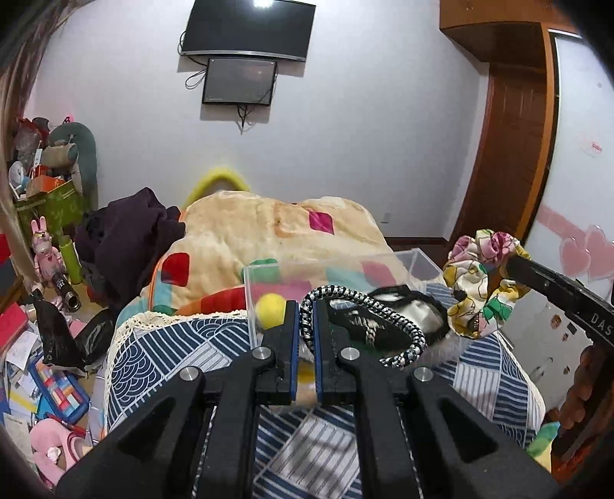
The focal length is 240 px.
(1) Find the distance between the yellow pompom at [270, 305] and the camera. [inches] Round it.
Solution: 10
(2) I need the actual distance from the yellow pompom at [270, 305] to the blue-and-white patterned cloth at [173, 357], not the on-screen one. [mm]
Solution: 138
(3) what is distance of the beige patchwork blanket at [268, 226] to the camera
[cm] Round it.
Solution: 69
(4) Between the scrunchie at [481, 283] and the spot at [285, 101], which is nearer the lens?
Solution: scrunchie at [481, 283]
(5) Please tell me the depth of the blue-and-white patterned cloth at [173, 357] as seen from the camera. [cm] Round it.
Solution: 22
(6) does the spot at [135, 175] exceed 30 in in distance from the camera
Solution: yes
